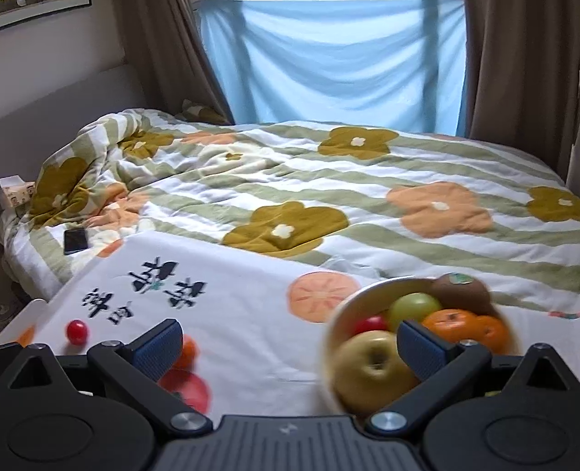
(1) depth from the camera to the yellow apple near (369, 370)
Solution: 23.5 cm
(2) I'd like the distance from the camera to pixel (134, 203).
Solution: 103.6 cm
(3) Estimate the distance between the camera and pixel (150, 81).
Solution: 163.5 cm
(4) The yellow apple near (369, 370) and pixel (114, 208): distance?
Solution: 101.6 cm
